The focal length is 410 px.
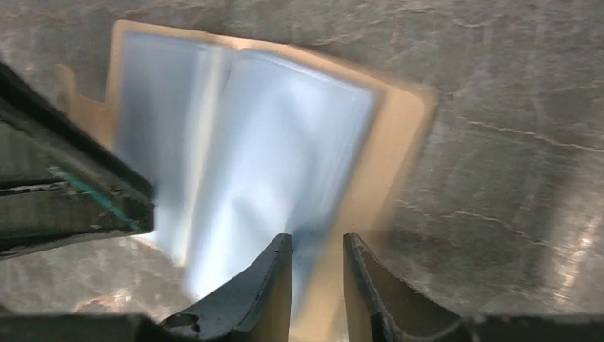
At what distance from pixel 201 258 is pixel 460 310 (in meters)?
0.11

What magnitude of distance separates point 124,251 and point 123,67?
95 millimetres

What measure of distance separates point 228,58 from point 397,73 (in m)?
0.07

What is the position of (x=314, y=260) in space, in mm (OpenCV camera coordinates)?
(5, 35, 159)

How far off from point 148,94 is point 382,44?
11.7cm

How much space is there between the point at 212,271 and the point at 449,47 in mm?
132

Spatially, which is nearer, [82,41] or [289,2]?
[289,2]

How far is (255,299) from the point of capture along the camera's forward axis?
8.5cm

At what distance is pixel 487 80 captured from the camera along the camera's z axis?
0.13 m

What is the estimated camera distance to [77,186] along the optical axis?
0.506ft

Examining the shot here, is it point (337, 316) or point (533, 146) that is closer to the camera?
point (533, 146)

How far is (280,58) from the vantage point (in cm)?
16.2

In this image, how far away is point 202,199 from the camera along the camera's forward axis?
0.18m

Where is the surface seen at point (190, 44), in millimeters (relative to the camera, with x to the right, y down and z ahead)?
(-49, -56, 187)

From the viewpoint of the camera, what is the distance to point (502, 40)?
0.13m

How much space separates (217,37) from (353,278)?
0.401ft

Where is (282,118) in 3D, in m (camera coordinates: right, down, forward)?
(-0.007, -0.020, 0.161)

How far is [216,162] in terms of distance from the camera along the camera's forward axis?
178mm

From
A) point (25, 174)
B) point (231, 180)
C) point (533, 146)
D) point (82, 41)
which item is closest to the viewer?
point (533, 146)

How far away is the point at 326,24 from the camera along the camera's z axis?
157 millimetres

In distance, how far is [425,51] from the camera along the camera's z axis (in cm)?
14.0

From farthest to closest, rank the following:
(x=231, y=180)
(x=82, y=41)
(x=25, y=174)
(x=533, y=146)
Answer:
(x=82, y=41)
(x=231, y=180)
(x=25, y=174)
(x=533, y=146)
